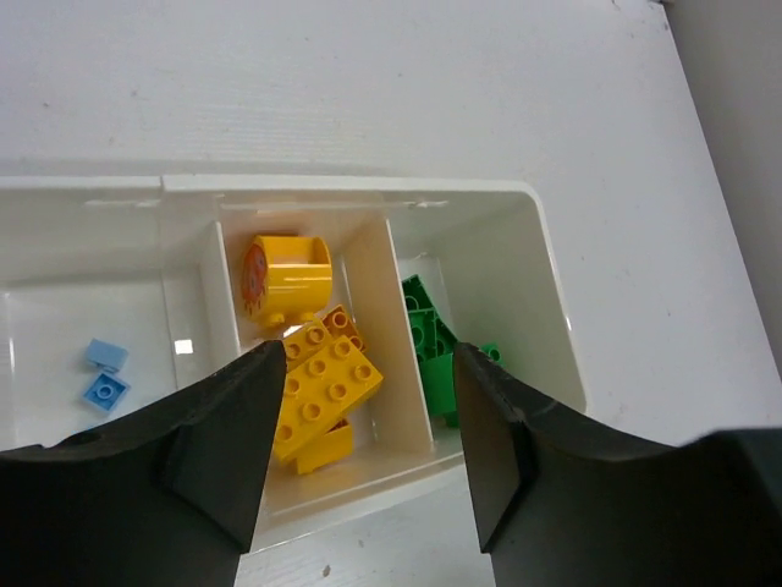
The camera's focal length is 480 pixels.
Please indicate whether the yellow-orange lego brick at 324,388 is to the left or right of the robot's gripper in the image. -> Left
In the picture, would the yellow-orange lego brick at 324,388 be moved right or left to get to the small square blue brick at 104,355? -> Left
